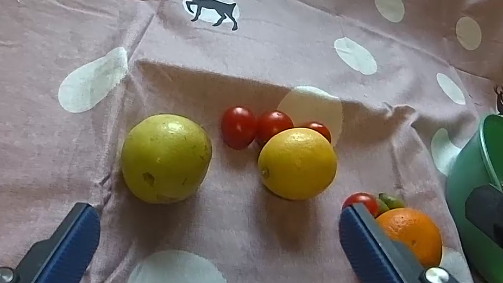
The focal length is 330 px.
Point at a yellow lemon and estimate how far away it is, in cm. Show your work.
Position in the image: (297, 163)
Opposite edges: (270, 191), (324, 137)
Span in pixels = √((324 − 270)² + (191 − 137)²) = 76 px
Physical span ≈ 5.1 cm
Distance from the camera = focal length × physical span ÷ span in pixels = 330 × 5.1 ÷ 76 = 22.1 cm
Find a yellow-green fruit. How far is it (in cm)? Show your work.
Position in the image: (165, 157)
Opposite edges: (152, 203), (177, 115)
Span in pixels = √((177 − 152)² + (203 − 115)²) = 91 px
Physical span ≈ 5.3 cm
Distance from the camera = focal length × physical span ÷ span in pixels = 330 × 5.3 ÷ 91 = 19.2 cm
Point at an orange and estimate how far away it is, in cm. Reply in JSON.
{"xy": [413, 235], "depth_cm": 18.1}
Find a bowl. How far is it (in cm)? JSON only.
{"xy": [494, 175], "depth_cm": 19.8}
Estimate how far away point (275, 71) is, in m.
0.29
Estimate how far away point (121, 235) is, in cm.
17.2
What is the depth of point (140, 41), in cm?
28.4
